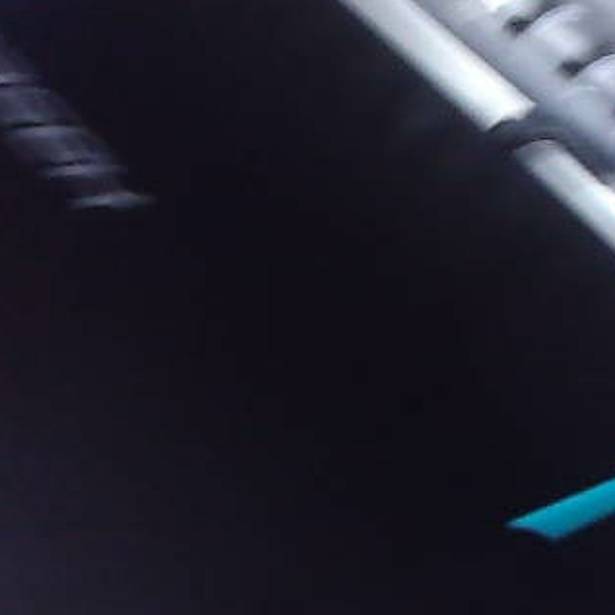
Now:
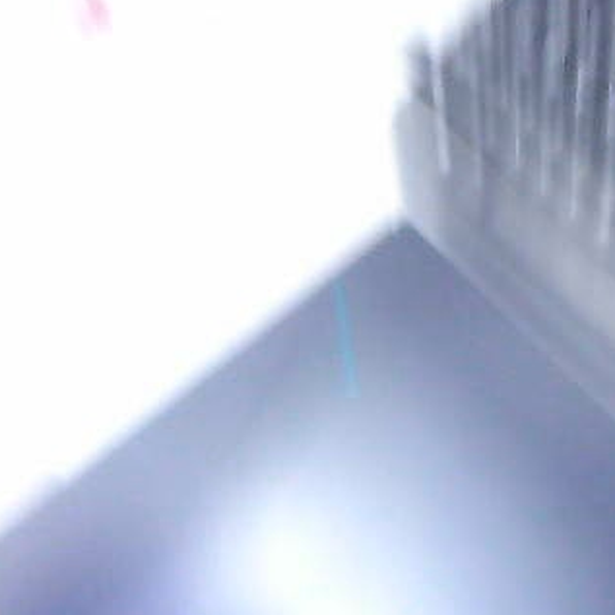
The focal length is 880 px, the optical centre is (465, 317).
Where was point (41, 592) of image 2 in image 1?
out of view
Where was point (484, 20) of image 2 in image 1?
out of view
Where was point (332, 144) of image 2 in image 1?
out of view
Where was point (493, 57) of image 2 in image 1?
out of view
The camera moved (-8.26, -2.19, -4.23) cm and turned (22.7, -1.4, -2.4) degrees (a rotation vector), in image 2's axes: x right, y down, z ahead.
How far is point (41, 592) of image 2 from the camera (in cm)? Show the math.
Match in image 1: out of view, so can't triangulate
Estimated depth ~ 35.0 cm
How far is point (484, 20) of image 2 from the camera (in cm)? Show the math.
Match in image 1: out of view, so can't triangulate
Estimated depth ~ 45.4 cm
